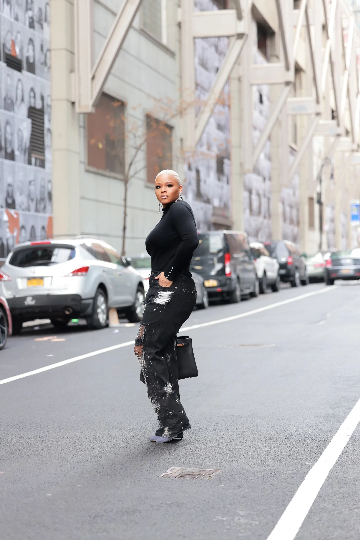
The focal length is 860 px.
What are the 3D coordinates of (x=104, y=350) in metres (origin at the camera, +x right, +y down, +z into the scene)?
(-1.05, 1.11, 12.03)

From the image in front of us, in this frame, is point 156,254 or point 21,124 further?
point 21,124

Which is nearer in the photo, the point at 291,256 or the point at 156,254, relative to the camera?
the point at 156,254

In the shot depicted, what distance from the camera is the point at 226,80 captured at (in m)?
35.0

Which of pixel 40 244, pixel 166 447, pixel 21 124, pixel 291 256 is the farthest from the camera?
pixel 291 256

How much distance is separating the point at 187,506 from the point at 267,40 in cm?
5450

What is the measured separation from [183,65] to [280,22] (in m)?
8.77

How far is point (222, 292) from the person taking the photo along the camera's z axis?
23.3 meters

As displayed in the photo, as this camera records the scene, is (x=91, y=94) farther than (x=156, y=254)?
Yes

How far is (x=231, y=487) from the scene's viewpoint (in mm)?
4844

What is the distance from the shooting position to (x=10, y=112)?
21.6 m

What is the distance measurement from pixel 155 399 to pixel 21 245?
954 centimetres

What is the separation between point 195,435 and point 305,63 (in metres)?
63.5

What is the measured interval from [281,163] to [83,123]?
2979 centimetres

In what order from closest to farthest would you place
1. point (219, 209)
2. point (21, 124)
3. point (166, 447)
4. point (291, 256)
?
1. point (166, 447)
2. point (21, 124)
3. point (291, 256)
4. point (219, 209)

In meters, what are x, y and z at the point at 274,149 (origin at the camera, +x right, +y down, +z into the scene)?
(6.14, -7.81, 56.00)

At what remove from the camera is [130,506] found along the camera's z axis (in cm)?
450

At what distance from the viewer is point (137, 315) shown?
1730cm

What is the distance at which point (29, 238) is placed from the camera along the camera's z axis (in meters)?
22.7

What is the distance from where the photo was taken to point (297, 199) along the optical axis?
63281 millimetres

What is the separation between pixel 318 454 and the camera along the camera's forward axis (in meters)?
5.63

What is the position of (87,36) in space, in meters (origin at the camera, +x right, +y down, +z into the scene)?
(-2.67, -6.74, 24.95)

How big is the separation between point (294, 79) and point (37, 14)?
26477mm
